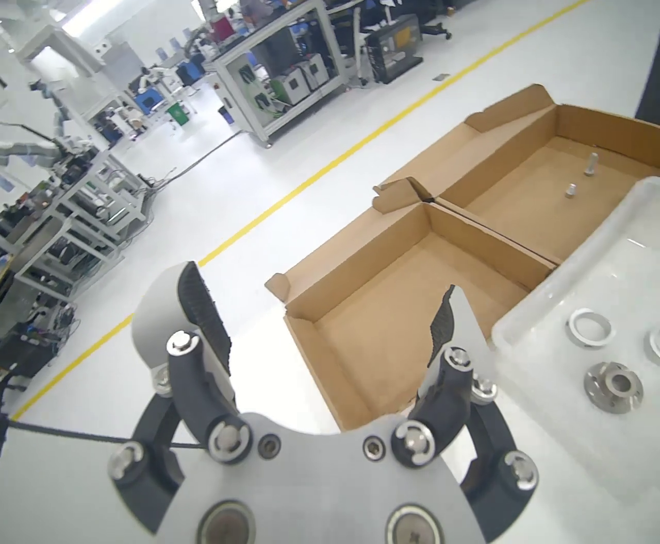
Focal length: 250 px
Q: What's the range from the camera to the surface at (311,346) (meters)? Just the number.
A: 0.389
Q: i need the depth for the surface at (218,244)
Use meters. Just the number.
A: 2.104
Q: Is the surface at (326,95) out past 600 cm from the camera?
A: no
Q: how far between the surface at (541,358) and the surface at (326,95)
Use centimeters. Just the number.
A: 349.2
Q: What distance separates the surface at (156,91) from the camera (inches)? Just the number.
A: 230.7
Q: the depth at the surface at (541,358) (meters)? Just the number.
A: 0.293
